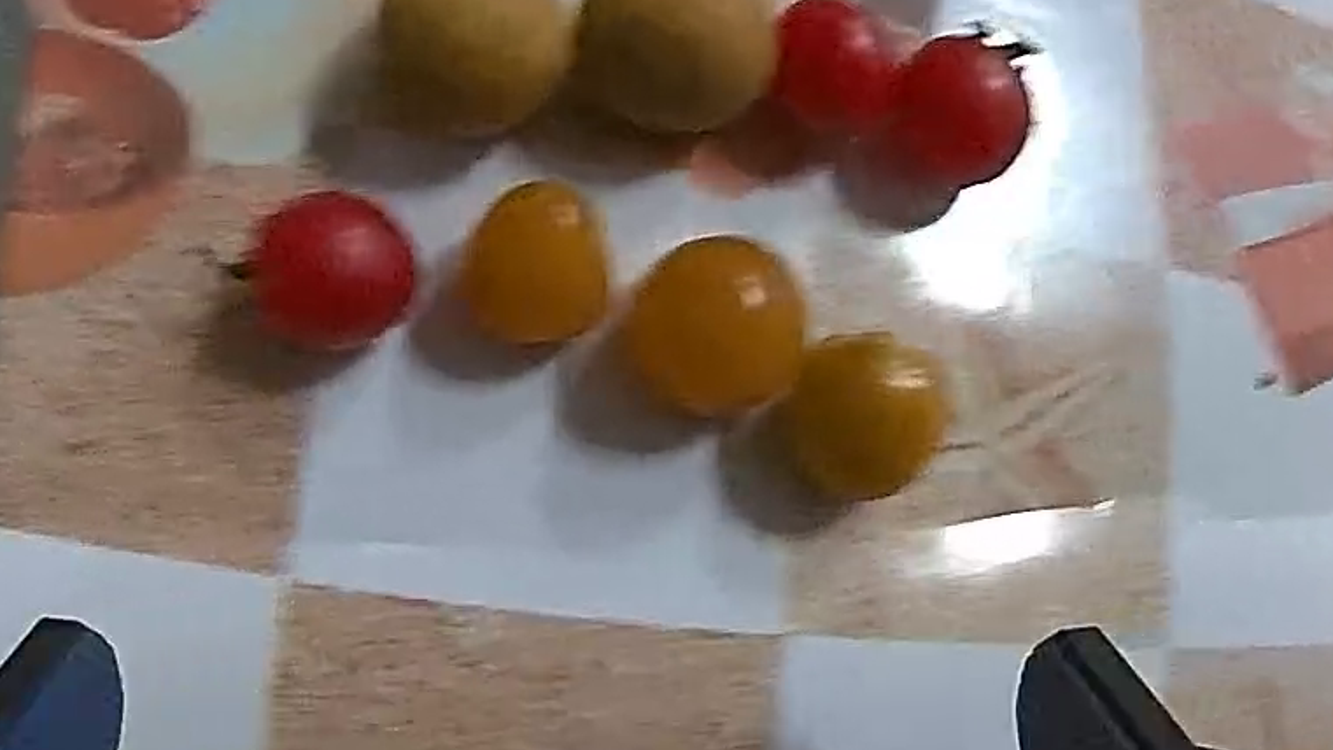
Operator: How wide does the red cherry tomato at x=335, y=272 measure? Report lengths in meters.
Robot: I'd estimate 0.021 meters.
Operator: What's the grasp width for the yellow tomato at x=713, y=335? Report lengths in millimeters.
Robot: It's about 23 millimeters across.
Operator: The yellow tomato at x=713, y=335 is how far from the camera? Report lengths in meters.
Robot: I'd say 0.132 meters.
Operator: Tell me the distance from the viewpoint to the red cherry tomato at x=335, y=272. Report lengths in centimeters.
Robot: Close to 12.8 centimeters.
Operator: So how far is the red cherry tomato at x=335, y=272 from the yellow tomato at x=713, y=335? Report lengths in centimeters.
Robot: Roughly 4.7 centimeters in a straight line.
